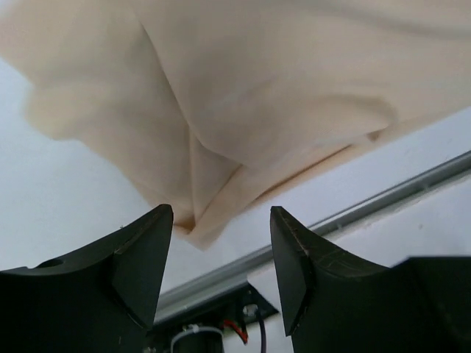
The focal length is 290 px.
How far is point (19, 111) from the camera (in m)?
0.160
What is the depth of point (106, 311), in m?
0.075
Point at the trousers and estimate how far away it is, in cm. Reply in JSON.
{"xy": [280, 88], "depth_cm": 17.5}
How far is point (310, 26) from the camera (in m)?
0.153
